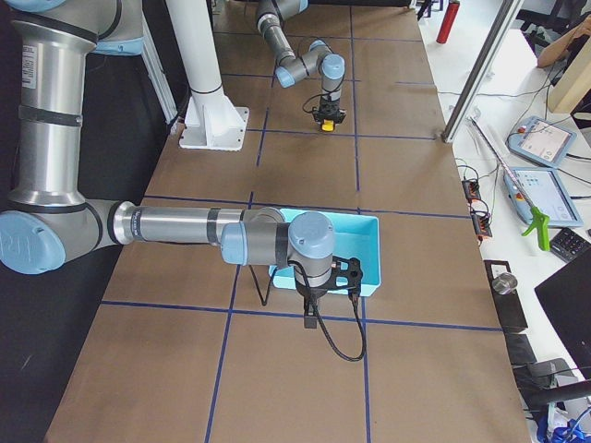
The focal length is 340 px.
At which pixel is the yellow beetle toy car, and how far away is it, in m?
(328, 125), 1.458 m
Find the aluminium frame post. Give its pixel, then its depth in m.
(472, 94), 1.245 m
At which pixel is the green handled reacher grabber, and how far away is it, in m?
(540, 221), 1.233 m
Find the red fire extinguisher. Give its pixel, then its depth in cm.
(449, 17), 198.9 cm
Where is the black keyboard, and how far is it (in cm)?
(567, 245), 125.6 cm
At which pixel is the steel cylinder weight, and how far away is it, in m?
(504, 283), 1.084 m
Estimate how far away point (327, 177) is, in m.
1.327
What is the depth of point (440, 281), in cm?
108.1
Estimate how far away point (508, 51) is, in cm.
205.3
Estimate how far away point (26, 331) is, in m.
0.867
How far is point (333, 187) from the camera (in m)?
1.299
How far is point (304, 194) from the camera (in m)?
1.274
